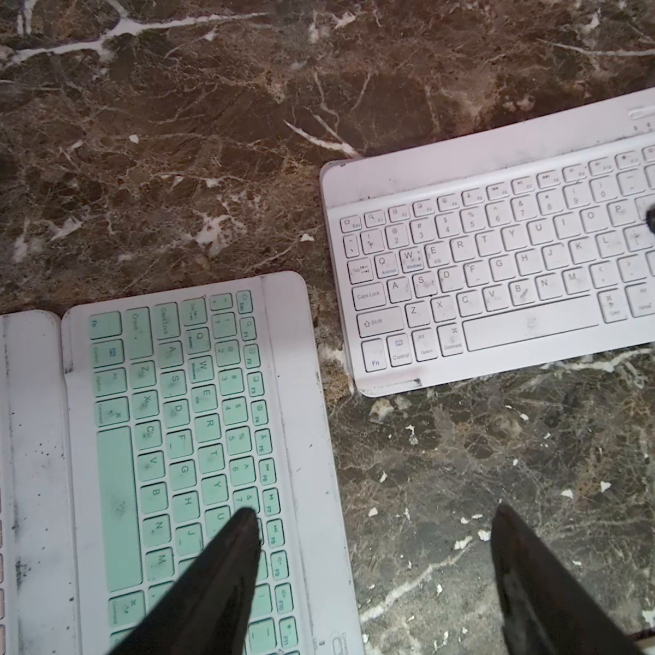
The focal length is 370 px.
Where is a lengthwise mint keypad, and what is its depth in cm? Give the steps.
Location: (182, 410)
Opposite edges: (100, 483), (277, 470)
Apparent span = √((277 − 100)² + (483 − 470)²) = 177 px
Real span ≈ 10.1 cm
Depth = focal length × real span ÷ apparent span = 370 × 10.1 ÷ 177 = 21.1 cm
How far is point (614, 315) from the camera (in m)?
0.265
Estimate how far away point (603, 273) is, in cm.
26.8
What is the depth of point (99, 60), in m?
0.264
